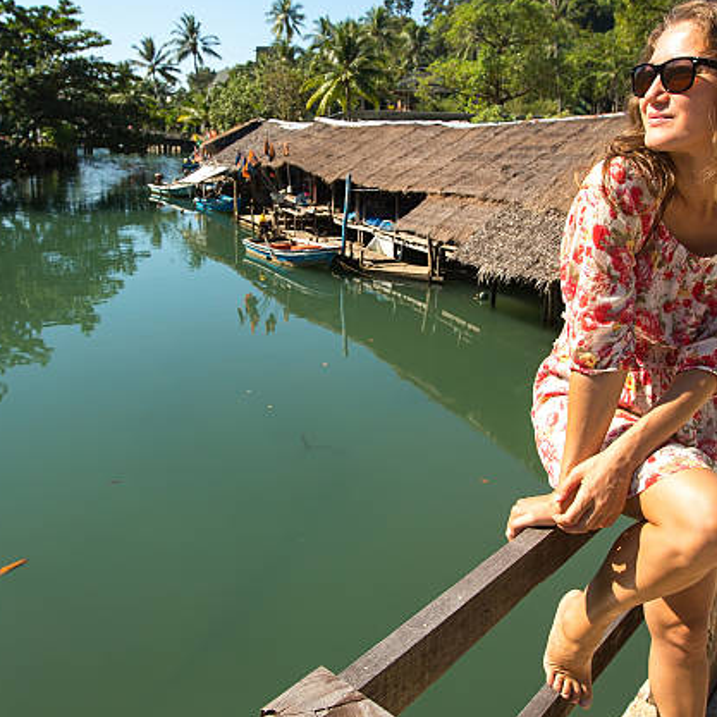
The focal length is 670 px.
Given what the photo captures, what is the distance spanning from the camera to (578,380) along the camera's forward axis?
1.22 m

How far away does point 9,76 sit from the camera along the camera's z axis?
28.1 metres

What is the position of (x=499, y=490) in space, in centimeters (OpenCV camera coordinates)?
(147, 136, 695)

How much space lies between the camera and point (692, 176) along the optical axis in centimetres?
120

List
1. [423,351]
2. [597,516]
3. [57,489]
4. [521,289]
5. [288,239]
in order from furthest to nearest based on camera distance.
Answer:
1. [288,239]
2. [521,289]
3. [423,351]
4. [57,489]
5. [597,516]

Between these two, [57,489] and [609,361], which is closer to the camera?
[609,361]

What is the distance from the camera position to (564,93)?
2583 cm

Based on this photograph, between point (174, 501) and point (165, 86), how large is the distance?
5686 cm

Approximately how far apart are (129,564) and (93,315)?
8.89 metres

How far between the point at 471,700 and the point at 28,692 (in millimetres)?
2900

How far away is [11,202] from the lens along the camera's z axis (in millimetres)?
27456

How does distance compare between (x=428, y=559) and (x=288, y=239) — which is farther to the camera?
(x=288, y=239)

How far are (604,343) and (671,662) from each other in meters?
0.69

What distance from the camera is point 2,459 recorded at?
7.75 m

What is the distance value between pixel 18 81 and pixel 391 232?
21558 mm

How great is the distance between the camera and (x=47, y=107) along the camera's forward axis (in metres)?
32.5

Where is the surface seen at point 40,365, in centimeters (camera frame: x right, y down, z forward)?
(-503, 9, 1089)

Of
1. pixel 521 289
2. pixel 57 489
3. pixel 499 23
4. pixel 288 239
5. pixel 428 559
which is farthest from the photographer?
pixel 499 23

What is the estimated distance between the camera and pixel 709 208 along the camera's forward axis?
4.05 ft

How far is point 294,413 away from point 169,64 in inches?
2186

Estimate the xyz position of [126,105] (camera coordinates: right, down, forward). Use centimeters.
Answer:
(-1259, -1380, 3644)

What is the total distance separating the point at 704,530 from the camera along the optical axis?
3.62 feet

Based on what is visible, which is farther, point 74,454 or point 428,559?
point 74,454
